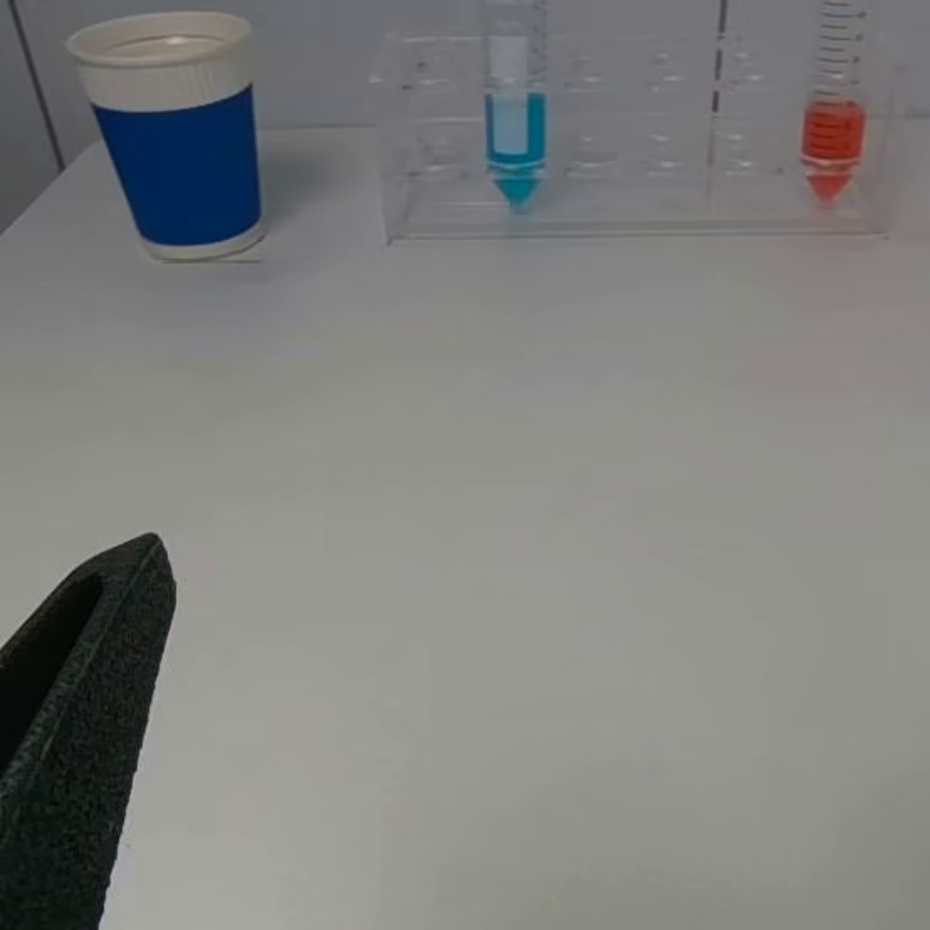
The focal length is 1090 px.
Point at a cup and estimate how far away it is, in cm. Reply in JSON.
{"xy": [168, 64], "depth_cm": 44.4}
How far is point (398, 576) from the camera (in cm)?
33.6
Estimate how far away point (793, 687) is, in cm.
29.6
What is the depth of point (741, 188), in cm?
52.7
